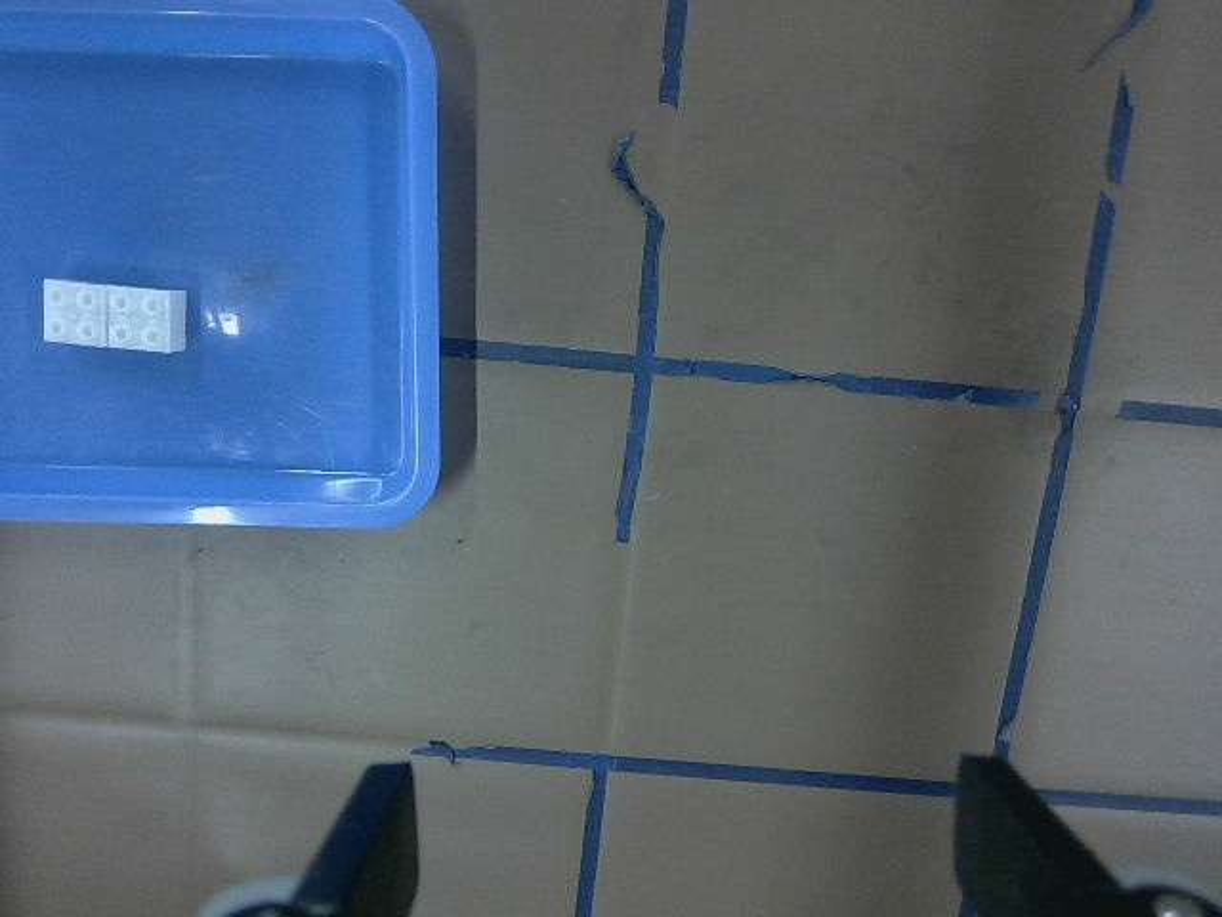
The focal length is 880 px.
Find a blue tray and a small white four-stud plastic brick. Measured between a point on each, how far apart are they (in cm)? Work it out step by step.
Blue tray: pixel (226, 151), depth ≈ 45.7 cm
Small white four-stud plastic brick: pixel (83, 314), depth ≈ 45.4 cm
Gap across the image ≈ 11.2 cm
Depth gap = 45.7 - 45.4 = 0.3 cm
Distance = √(gap across the image² + depth gap²) = √(11.2² + 0.3²) = 11.2 cm
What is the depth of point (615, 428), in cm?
48.7
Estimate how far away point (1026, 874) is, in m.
0.120
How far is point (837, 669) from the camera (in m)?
0.517
